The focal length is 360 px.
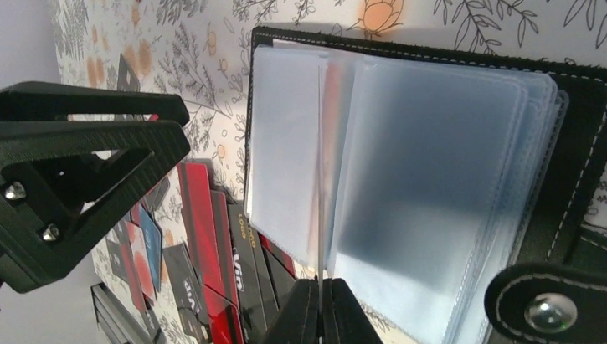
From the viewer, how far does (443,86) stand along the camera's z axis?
0.106m

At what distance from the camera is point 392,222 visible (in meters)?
0.130

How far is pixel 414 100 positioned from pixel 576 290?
0.068 metres

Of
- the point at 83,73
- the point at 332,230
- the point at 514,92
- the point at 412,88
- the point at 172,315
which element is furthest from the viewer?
the point at 83,73

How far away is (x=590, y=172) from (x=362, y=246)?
0.080m

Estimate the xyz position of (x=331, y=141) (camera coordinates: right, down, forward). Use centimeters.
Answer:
(1.2, -1.3, 14.6)

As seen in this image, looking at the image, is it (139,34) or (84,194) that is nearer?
(84,194)

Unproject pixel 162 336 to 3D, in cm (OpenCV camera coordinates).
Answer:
(-16.0, 18.7, 41.4)

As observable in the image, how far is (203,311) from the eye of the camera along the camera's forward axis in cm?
30.2

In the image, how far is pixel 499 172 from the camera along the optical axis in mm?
97

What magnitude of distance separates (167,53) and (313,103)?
6.99 inches

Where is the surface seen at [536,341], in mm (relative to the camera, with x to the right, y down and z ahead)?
(51, 37, 76)

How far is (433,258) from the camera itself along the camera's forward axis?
11.9 centimetres

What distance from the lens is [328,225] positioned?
156 millimetres

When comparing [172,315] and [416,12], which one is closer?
[416,12]

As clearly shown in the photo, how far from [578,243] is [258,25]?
0.541ft

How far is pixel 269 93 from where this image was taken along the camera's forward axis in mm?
171

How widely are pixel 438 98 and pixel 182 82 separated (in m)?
0.206

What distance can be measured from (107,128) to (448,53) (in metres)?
0.131

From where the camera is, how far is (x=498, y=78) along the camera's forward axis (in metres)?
0.093

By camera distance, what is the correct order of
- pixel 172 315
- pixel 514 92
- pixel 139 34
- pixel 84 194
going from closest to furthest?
pixel 514 92 → pixel 84 194 → pixel 139 34 → pixel 172 315

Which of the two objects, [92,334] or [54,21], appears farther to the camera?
[92,334]

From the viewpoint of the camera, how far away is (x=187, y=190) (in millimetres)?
280
